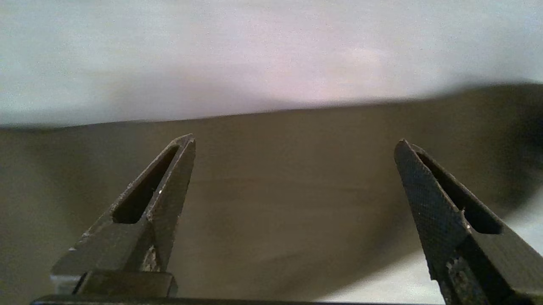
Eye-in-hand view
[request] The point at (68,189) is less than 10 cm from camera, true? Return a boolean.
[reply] False
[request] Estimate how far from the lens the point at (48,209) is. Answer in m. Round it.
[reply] Looks like 0.24 m.
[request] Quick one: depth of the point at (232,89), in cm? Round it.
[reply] Somewhere near 27 cm.
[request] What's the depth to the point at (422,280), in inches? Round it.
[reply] Maybe 11 in.
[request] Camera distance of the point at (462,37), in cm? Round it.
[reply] Approximately 28 cm.
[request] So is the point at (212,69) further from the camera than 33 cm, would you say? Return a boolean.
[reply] False
